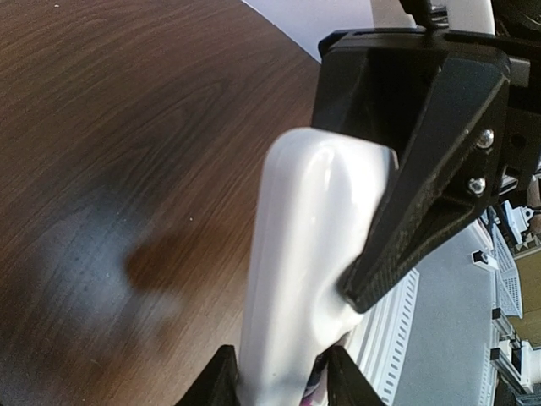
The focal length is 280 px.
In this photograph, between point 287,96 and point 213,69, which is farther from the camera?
point 287,96

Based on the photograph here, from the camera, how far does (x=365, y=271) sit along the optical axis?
2.53 inches

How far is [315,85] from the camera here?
45.7 centimetres

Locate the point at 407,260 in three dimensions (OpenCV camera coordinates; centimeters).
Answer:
(3.7, 1.4, 7.5)

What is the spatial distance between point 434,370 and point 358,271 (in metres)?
0.436

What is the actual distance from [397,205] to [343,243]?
0.054 ft

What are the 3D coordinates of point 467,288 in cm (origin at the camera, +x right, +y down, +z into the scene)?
(41.0, 16.7, 50.6)

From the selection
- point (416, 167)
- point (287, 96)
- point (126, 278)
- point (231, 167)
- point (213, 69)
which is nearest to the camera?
point (416, 167)

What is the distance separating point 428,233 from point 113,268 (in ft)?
0.697

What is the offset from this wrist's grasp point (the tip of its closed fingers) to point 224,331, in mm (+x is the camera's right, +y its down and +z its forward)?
(-46, 49, 132)

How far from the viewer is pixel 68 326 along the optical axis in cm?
15.8

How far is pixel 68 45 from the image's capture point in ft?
0.754

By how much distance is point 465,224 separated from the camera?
9.0cm

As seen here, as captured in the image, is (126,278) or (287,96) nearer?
(126,278)

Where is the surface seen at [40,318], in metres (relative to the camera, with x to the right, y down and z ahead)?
(-0.173, 0.078, 0.147)

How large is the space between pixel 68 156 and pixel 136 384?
0.196 metres

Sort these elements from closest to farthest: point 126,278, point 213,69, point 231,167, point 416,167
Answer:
point 416,167
point 126,278
point 231,167
point 213,69

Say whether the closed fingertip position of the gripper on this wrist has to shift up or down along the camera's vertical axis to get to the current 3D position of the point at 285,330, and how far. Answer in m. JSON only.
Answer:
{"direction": "up", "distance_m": 0.024}

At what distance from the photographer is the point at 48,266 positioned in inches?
6.50

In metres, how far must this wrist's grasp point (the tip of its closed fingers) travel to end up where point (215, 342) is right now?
0.146

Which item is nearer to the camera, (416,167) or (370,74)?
(416,167)

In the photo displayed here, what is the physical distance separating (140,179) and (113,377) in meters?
0.167

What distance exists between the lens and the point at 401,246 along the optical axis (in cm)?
6.6

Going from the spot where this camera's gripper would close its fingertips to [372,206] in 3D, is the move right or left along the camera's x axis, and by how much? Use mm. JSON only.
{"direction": "right", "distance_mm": 21}

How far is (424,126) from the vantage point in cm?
6.5

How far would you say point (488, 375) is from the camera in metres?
0.457

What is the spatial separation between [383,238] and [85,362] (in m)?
0.215
